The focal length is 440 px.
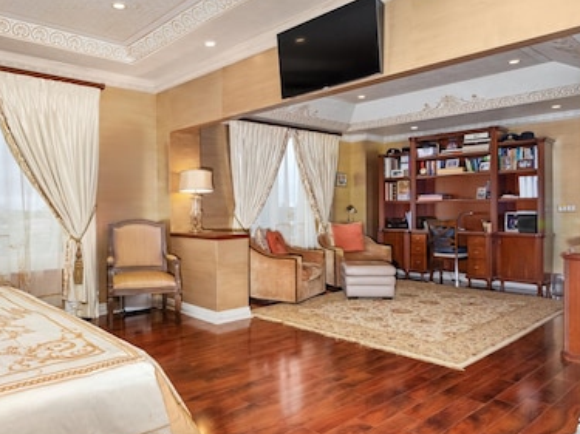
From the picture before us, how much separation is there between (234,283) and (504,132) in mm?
4902

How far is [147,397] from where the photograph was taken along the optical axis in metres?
1.42

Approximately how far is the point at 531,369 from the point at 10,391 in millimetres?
3634

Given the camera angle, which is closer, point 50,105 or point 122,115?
point 50,105

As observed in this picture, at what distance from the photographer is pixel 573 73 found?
5.85 metres

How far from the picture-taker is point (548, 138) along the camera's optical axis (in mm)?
6967

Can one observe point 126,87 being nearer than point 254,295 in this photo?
Yes

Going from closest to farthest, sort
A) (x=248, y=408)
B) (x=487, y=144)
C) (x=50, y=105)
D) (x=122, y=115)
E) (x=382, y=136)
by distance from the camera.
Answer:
(x=248, y=408) < (x=50, y=105) < (x=122, y=115) < (x=487, y=144) < (x=382, y=136)

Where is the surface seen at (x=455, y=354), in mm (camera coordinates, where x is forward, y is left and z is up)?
(3870, -1320, -1132)

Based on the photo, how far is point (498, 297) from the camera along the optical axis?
251 inches

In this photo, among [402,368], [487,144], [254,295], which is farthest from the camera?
[487,144]

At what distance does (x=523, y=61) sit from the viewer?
5.50 meters

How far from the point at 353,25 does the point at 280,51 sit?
701mm

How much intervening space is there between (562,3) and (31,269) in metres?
4.68

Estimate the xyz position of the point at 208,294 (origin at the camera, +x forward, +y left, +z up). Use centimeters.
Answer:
(486, 95, -87)

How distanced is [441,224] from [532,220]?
134 centimetres

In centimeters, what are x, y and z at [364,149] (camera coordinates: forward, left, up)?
(839, -130, 126)

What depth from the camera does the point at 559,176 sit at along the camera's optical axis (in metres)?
7.02

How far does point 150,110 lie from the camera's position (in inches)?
207

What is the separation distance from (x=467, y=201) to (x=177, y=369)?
584 cm

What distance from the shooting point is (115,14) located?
12.1ft

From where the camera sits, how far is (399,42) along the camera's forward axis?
125 inches

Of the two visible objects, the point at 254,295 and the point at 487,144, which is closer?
the point at 254,295
